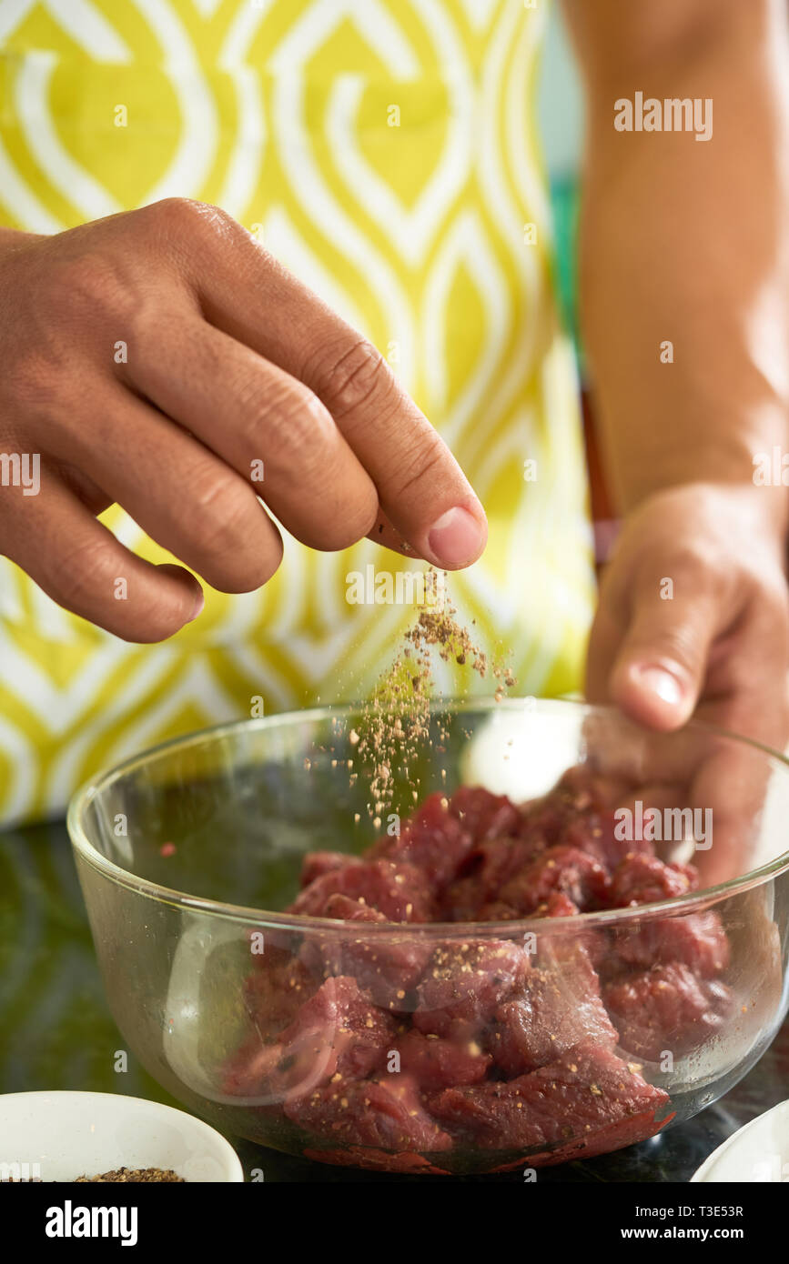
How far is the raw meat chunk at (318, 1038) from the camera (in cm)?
57.0
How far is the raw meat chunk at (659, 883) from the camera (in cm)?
63.2
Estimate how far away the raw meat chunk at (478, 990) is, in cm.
56.4
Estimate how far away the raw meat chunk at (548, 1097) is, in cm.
56.5
